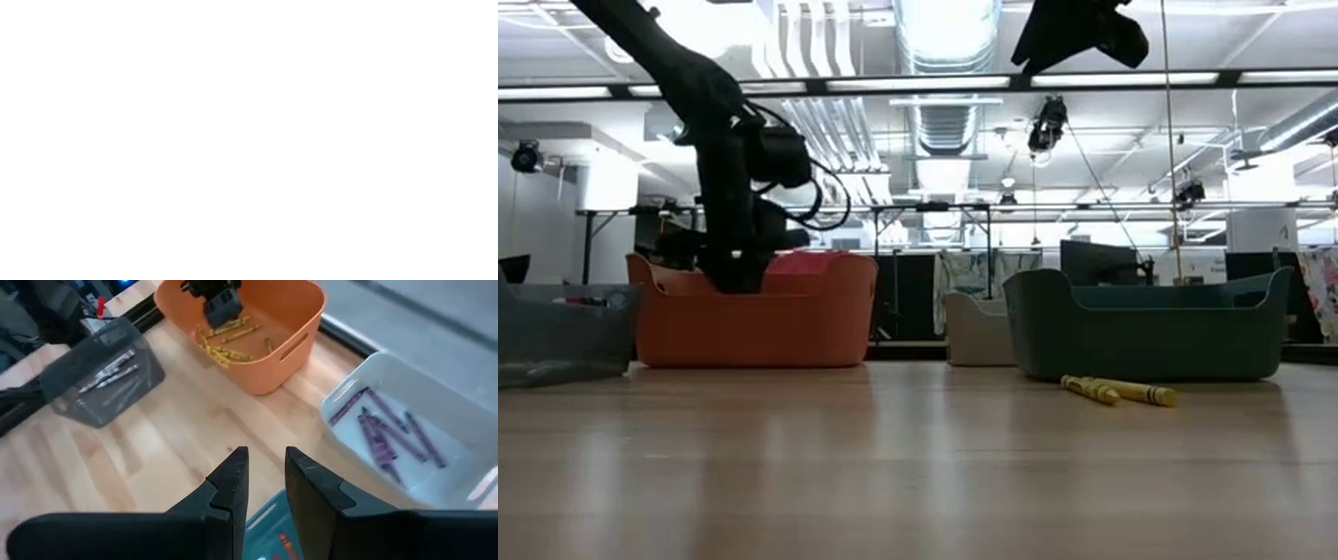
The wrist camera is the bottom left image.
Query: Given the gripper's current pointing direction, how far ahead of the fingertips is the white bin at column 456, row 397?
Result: 21.0 cm
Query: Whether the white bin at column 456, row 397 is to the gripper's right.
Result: yep
